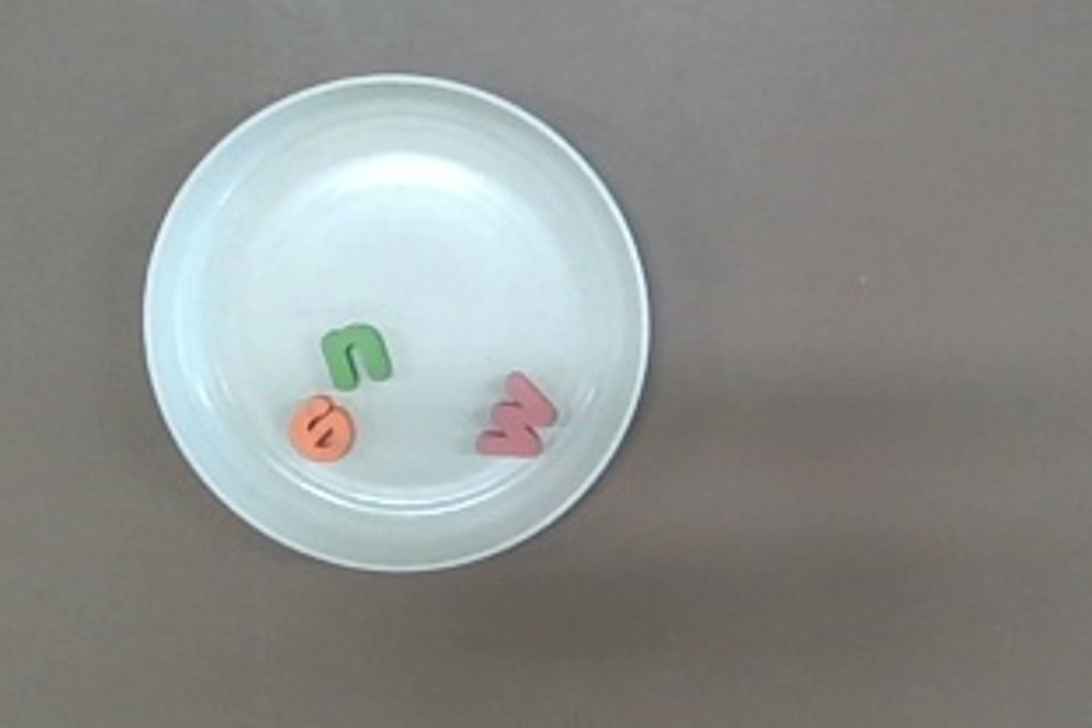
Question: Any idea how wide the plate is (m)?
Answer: 0.200

